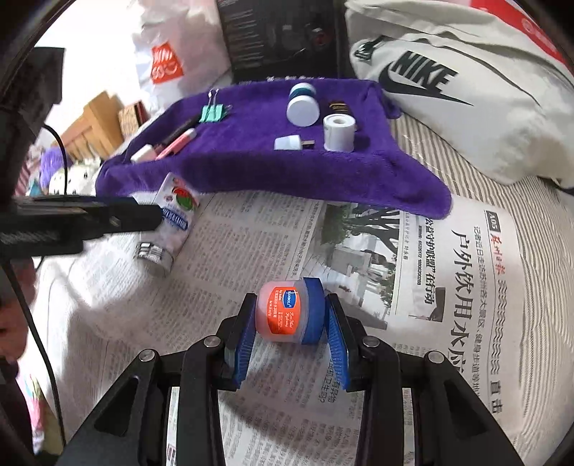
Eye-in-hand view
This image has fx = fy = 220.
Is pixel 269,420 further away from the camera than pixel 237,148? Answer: no
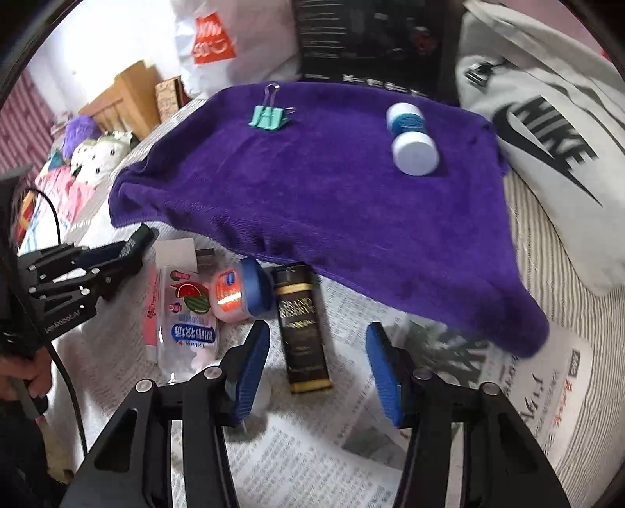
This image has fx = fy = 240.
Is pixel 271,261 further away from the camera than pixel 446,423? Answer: yes
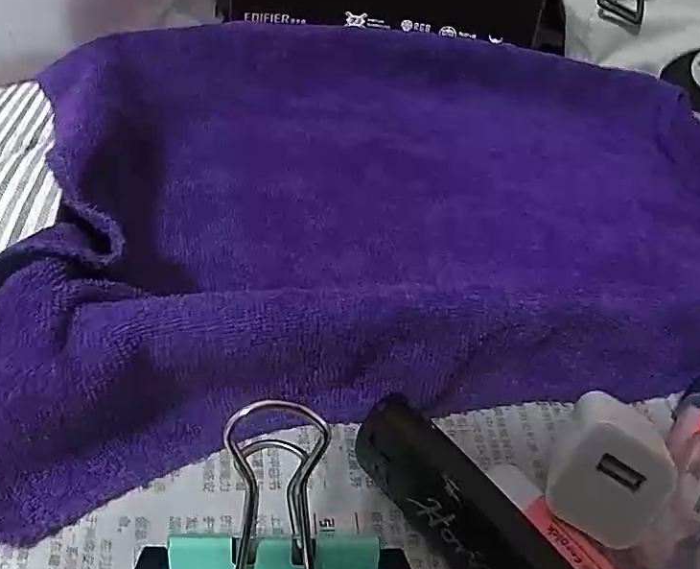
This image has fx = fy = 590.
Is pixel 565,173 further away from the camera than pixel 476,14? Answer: no
